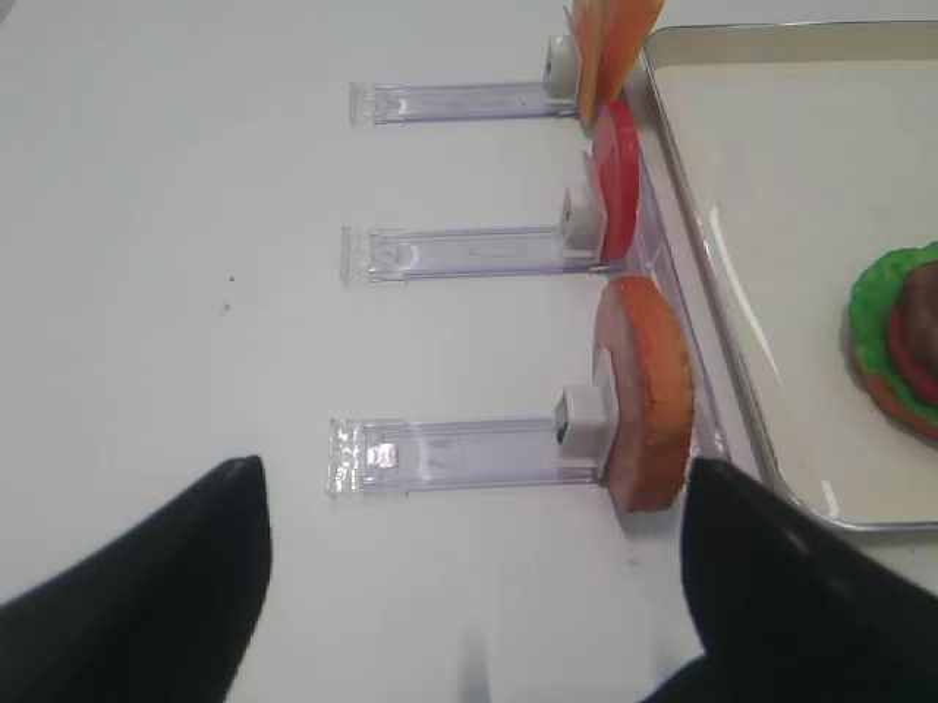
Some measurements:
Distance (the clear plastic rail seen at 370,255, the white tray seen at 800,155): 282 mm
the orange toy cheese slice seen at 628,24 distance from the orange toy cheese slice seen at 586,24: 32 mm
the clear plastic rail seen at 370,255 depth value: 415 mm
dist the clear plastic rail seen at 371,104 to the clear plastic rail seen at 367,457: 264 mm
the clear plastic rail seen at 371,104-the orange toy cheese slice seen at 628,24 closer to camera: the orange toy cheese slice
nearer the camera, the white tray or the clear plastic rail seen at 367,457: the clear plastic rail
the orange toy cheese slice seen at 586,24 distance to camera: 437 mm
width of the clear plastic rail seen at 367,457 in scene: 32 mm
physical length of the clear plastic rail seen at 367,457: 109 mm
